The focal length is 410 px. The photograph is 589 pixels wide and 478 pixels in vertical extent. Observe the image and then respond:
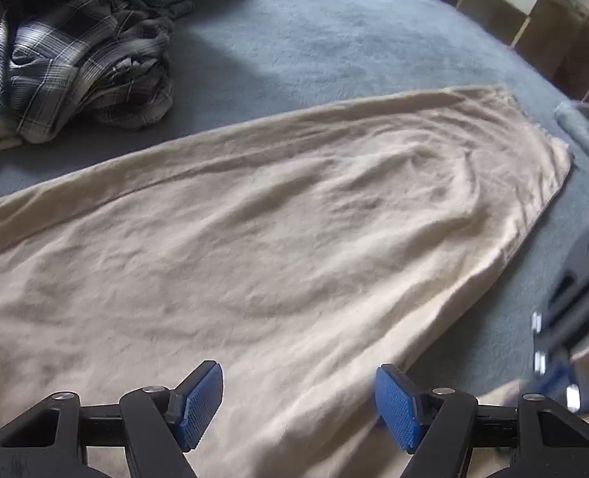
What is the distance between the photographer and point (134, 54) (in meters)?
0.291

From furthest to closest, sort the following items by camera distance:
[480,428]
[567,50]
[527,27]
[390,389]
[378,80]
[567,50] > [527,27] > [378,80] > [390,389] > [480,428]

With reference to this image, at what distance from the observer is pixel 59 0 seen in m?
0.286

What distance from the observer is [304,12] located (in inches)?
21.79

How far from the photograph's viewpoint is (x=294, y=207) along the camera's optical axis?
294 mm

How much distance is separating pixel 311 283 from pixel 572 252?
0.167m

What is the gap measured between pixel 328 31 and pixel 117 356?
502 mm

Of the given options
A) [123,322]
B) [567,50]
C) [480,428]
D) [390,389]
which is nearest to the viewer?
[480,428]

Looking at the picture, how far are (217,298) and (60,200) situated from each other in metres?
0.123

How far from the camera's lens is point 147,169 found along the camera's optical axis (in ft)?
0.891

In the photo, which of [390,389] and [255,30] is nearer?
[390,389]

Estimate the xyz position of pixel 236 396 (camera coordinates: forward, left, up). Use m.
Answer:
(0.189, 0.029, -0.076)

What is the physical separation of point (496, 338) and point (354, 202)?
14.8 centimetres

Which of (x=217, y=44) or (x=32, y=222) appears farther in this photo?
(x=217, y=44)

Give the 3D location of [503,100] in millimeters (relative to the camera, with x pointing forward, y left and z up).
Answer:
(510, -294, 202)

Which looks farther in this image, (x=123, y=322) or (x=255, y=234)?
(x=255, y=234)

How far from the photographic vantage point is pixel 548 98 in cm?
66.3

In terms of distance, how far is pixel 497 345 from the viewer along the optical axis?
266 mm

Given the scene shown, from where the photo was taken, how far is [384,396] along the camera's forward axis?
0.393 feet

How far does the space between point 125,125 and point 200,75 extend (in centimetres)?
11.4

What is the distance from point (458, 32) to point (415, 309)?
2.358ft

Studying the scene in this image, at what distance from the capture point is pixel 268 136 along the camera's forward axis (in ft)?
1.074

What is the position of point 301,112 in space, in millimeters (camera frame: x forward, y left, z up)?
(355, -6, 112)
